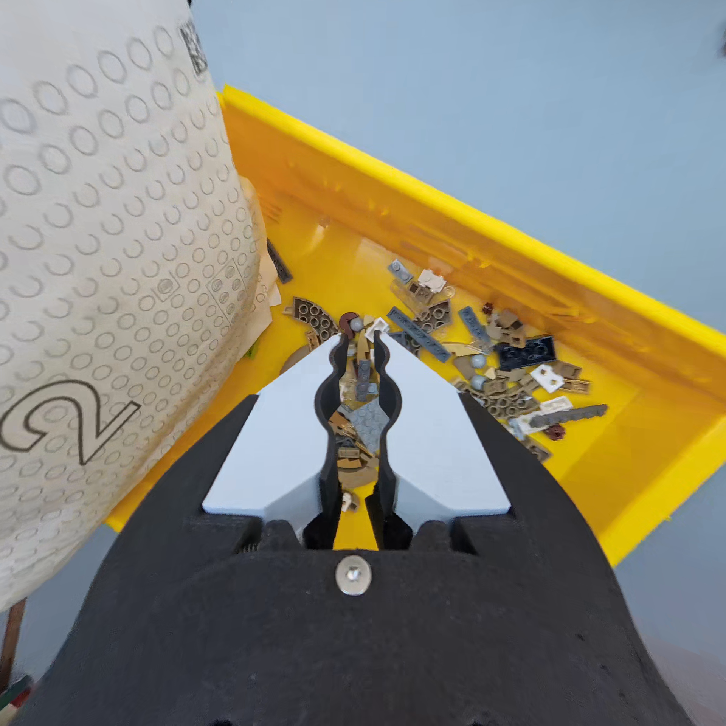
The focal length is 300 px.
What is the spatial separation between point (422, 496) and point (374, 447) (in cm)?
15.3

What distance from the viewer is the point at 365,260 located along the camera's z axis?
0.205 meters

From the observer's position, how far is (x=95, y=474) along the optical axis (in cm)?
12.4

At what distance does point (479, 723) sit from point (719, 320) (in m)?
0.243

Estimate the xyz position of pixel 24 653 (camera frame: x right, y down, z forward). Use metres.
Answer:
(-0.440, 0.377, 0.396)

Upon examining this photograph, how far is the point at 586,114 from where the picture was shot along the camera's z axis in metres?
0.168

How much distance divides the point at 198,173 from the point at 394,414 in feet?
0.355

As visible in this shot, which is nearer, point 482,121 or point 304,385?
point 304,385

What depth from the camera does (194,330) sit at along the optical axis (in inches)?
5.38

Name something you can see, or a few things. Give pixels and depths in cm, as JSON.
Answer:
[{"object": "white paper bag", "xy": [110, 255], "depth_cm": 9.3}, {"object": "yellow bin", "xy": [393, 177], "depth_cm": 10.1}]

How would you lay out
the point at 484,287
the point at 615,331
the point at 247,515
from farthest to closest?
1. the point at 484,287
2. the point at 615,331
3. the point at 247,515

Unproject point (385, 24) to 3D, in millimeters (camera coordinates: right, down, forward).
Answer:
(13, -198, 178)

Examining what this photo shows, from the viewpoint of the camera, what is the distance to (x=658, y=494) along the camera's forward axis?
0.153 metres

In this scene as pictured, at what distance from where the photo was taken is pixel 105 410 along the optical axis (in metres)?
0.115

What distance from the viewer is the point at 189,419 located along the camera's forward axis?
6.61 inches

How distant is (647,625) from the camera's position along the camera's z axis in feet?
0.716

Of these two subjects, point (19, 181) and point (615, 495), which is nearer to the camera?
point (19, 181)

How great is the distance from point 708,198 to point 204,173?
25.0 cm
